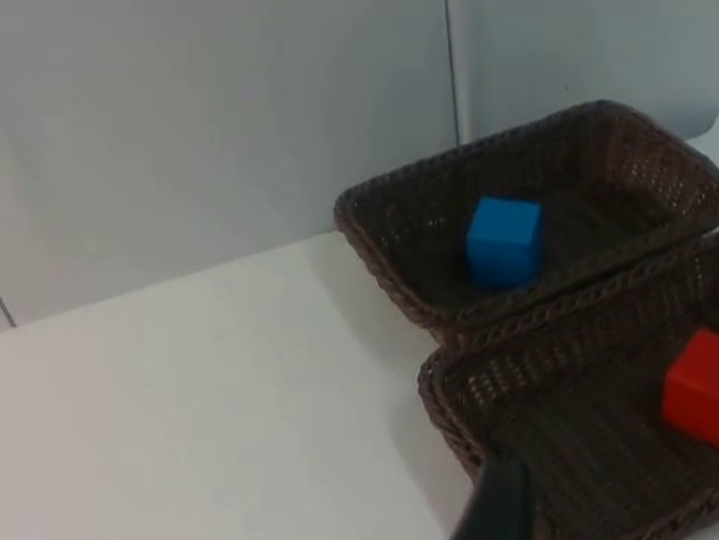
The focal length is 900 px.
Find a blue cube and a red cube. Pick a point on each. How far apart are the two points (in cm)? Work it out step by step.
Blue cube: pixel (503, 241), depth ~ 68.5 cm
Red cube: pixel (716, 386), depth ~ 57.5 cm
Difference in the image plane ~ 16.2 cm
Depth difference = 68.5 - 57.5 = 11.0 cm
Total distance = sqrt(difference in the image plane**2 + depth difference**2) = sqrt(16.2**2 + 11.0**2) = 19.6 cm
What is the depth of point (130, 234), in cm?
73.6
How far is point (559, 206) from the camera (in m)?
0.803
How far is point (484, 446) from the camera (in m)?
0.554
